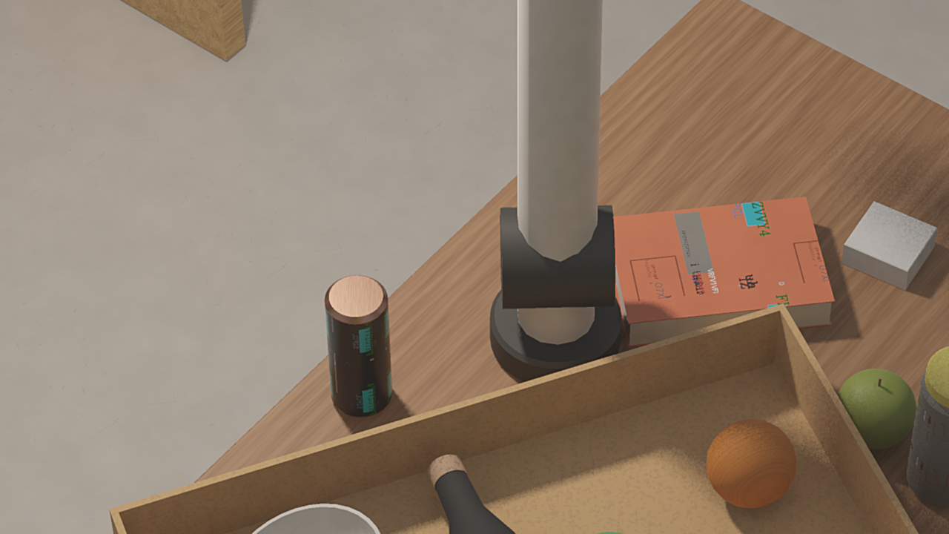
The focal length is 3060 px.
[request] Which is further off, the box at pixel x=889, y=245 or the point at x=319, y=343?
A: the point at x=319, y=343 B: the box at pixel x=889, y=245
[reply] A
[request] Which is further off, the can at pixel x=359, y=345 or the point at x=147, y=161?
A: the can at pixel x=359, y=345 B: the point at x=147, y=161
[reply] B
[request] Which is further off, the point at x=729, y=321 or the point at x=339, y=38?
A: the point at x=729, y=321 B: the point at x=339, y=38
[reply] B
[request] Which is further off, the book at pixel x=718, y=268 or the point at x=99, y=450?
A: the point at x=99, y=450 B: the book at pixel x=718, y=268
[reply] A
